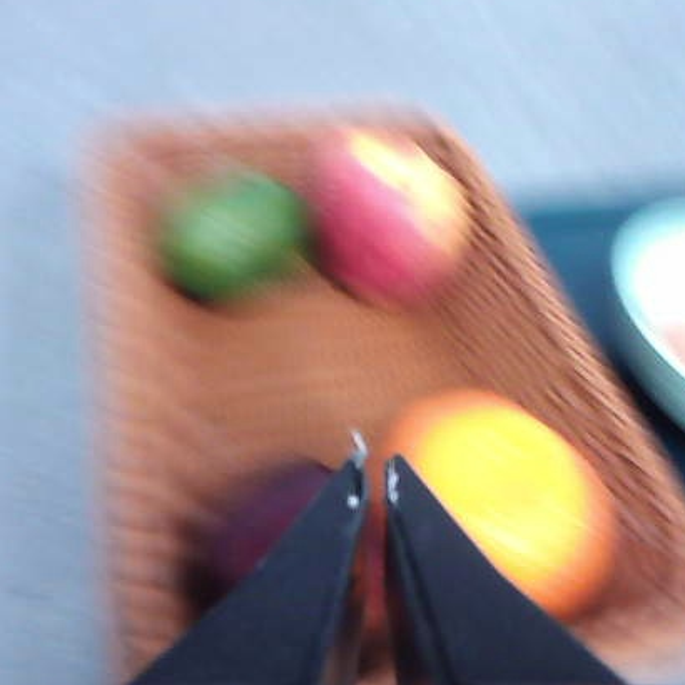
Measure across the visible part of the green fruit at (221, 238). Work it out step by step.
Actual size: about 7.2 cm
Endpoints: (162, 261), (304, 207)
Size in the image = sqrt((304 - 162)^2 + (261 - 207)^2) = 152 px
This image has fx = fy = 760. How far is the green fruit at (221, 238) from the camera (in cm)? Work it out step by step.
Depth = focal length * actual size / size in the image = 760 * 7.2 / 152 = 36.0 cm
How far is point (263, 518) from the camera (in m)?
0.244
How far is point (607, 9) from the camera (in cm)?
72.0
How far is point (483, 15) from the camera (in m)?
0.680
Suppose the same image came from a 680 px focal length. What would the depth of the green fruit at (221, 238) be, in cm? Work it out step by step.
Depth = focal length * actual size / size in the image = 680 * 7.2 / 152 = 32.2 cm
